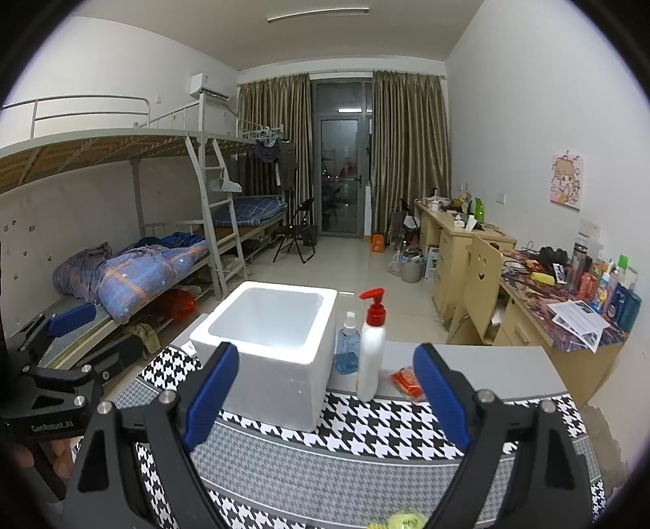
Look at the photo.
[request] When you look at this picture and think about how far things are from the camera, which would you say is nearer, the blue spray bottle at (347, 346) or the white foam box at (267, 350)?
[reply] The white foam box.
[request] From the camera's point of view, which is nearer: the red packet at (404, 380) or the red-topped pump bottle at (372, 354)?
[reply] The red-topped pump bottle.
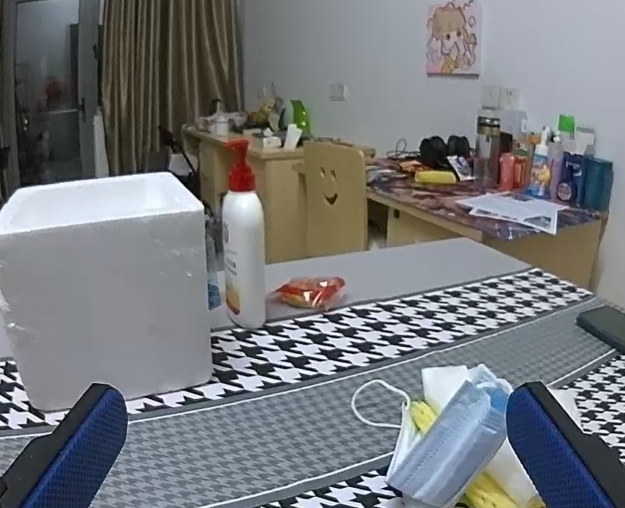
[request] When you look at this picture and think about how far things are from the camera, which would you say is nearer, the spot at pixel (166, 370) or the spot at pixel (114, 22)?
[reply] The spot at pixel (166, 370).
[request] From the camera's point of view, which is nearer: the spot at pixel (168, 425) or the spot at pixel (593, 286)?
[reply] The spot at pixel (168, 425).
